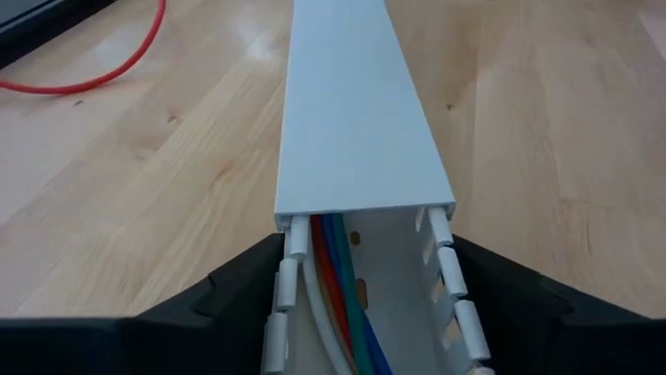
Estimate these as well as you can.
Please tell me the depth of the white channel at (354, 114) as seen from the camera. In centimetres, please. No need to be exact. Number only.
13
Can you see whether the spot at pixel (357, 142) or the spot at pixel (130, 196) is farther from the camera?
spot at pixel (130, 196)
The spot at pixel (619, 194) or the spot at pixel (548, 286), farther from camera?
spot at pixel (619, 194)
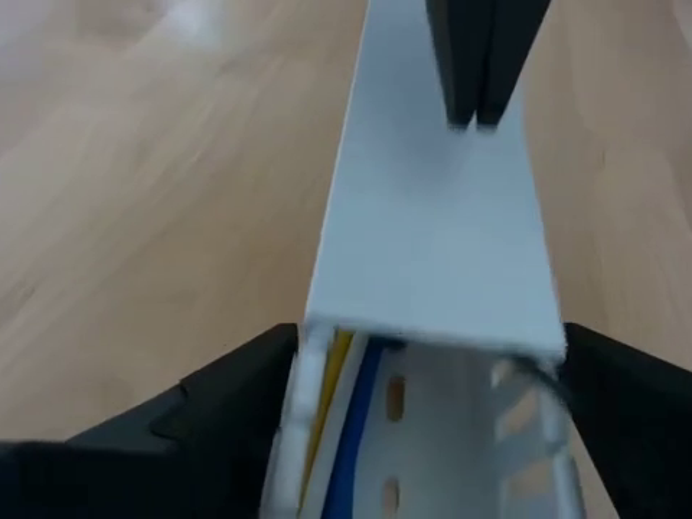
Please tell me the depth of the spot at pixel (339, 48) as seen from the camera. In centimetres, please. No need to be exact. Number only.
25
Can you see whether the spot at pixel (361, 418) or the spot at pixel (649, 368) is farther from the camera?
spot at pixel (361, 418)
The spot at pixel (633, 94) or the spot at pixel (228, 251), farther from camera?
spot at pixel (633, 94)
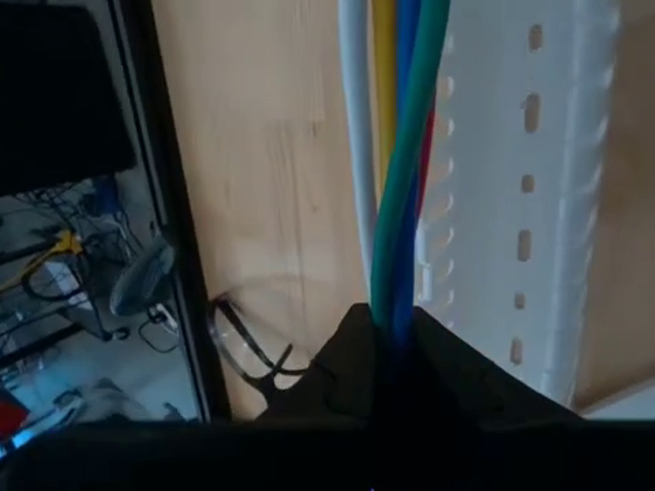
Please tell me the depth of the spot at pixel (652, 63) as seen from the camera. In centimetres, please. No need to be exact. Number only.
13
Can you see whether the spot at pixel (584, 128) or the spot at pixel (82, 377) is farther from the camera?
spot at pixel (82, 377)
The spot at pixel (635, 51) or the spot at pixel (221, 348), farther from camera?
spot at pixel (221, 348)
